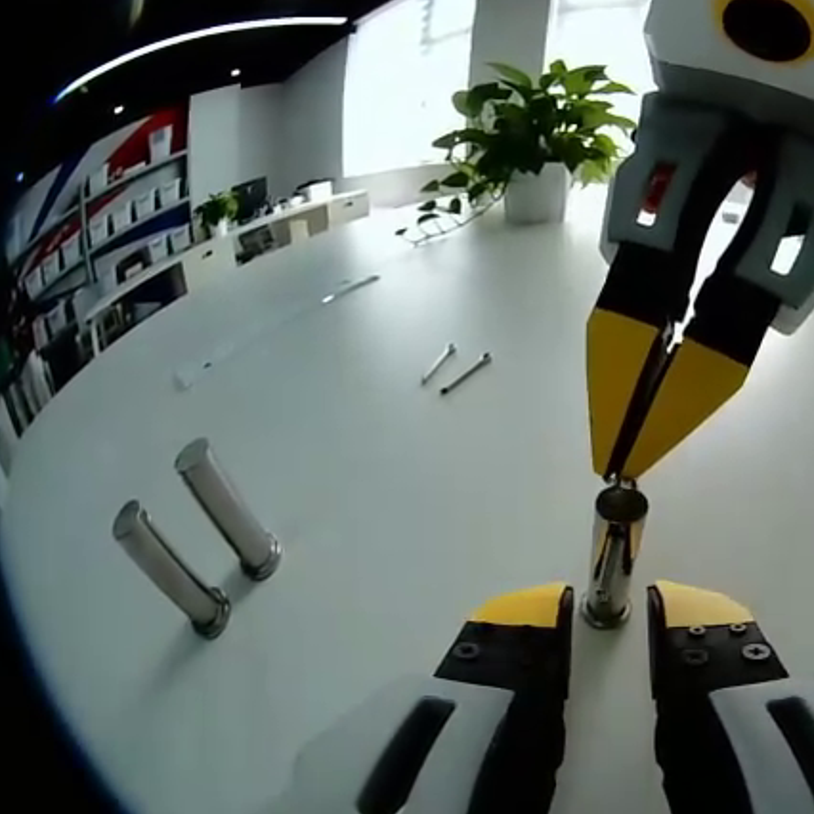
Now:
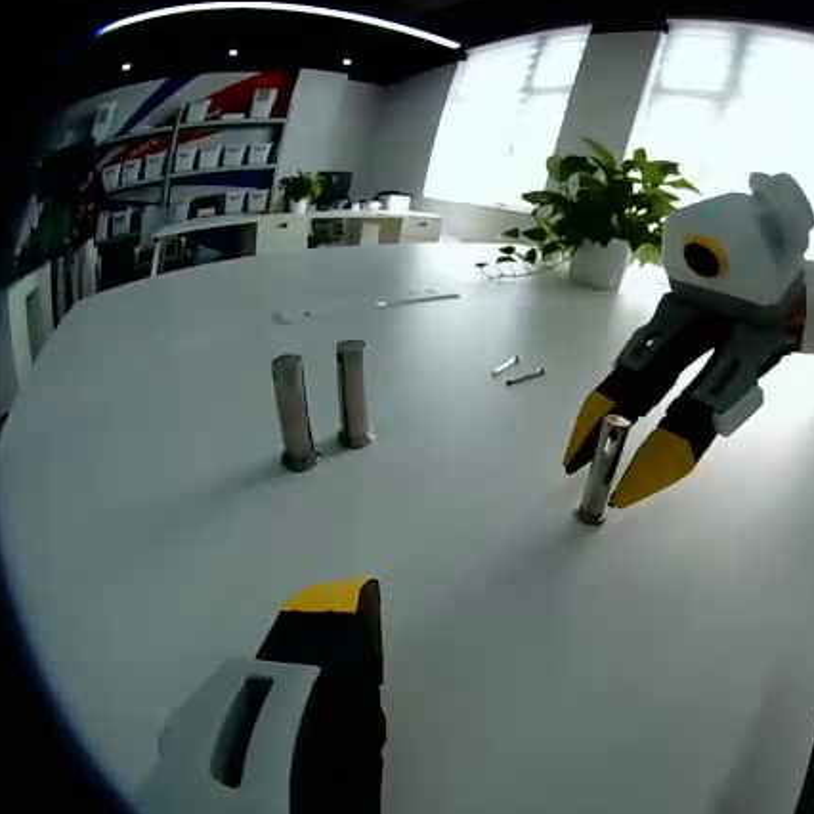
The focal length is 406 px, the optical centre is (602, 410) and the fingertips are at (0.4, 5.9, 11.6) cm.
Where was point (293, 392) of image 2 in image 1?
[148, 553]
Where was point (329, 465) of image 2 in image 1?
[244, 611]
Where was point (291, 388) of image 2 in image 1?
[143, 550]
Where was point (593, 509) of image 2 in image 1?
[611, 604]
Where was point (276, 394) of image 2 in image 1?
[134, 560]
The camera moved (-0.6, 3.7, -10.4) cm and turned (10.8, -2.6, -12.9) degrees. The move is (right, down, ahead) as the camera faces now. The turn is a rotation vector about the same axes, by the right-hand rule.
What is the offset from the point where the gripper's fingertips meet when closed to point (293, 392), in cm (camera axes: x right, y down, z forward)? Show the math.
Match in image 1: (148, 553)
Lens distortion: too large to triangulate
Estimated depth ≈ 17.1 cm
Right of the camera ≈ -16.6 cm
Down from the camera ≈ -0.9 cm
Offset = (right, down, depth) - fingertips = (-16.6, -0.9, 17.1) - (0.4, 5.9, 11.6) = (-17.0, -6.8, 5.5) cm
Would closing now pinch that exact spot? no
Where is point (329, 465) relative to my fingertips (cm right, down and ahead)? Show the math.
Match in image 1: (244, 611)
Lens distortion: too large to triangulate
Estimated depth ≈ 19.9 cm
Right of the camera ≈ -16.1 cm
Down from the camera ≈ 3.3 cm
Offset = (right, down, depth) - fingertips = (-16.1, 3.3, 19.9) - (0.4, 5.9, 11.6) = (-16.5, -2.6, 8.3) cm
Would closing now pinch that exact spot? no
